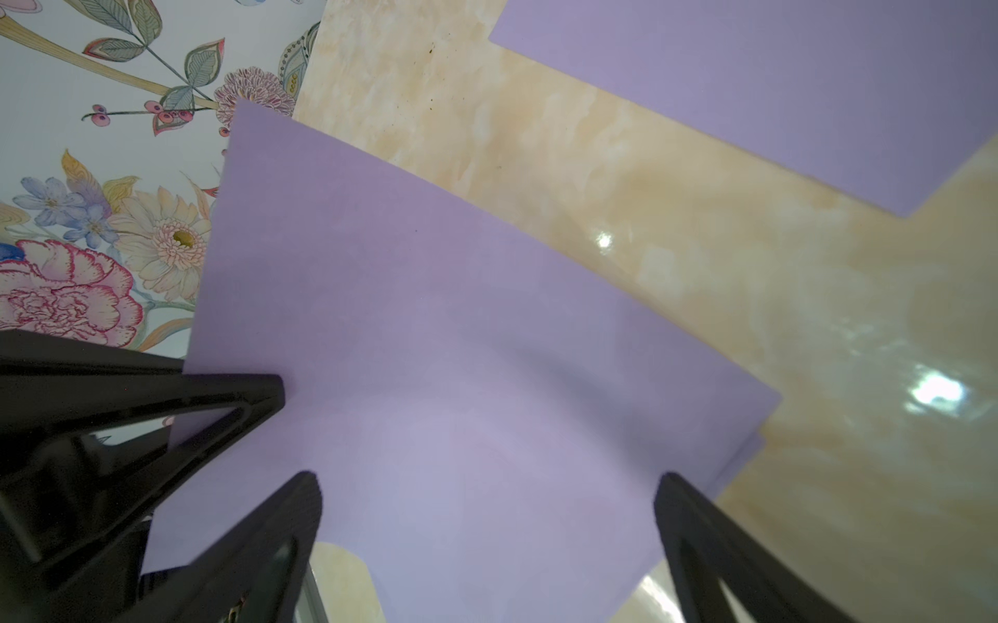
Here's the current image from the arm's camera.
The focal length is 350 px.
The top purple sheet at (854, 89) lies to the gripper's right.
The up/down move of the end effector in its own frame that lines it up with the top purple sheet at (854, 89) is 94 mm up.
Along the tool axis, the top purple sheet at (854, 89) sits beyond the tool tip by 52 mm.
